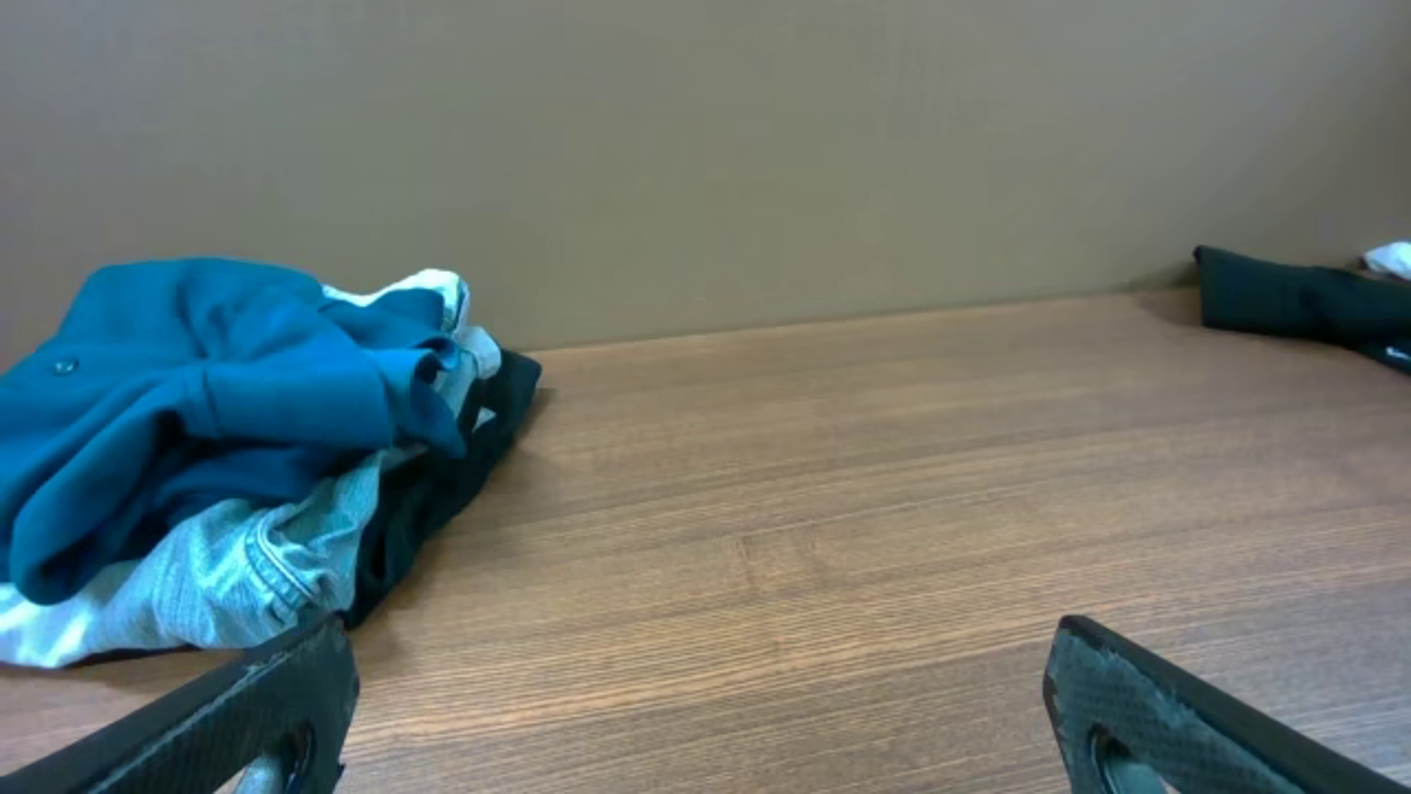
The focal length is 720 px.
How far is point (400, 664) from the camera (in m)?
0.320
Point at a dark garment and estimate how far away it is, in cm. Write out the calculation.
Location: (433, 484)
Edge pixels: (407, 464), (459, 509)
Apparent span = √((459 − 407)² + (509 − 464)²) = 69 px
True span ≈ 4.1 cm
Depth = focal length × true span / apparent span = 720 × 4.1 / 69 = 42.8 cm
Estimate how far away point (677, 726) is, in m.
0.290
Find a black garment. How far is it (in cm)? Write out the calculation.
Location: (1334, 307)
Edge pixels: (1297, 336), (1312, 267)
Apparent span = √((1312 − 1297)² + (336 − 267)²) = 71 px
True span ≈ 5.9 cm
Depth = focal length × true span / apparent span = 720 × 5.9 / 71 = 59.8 cm
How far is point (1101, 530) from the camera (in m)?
0.391
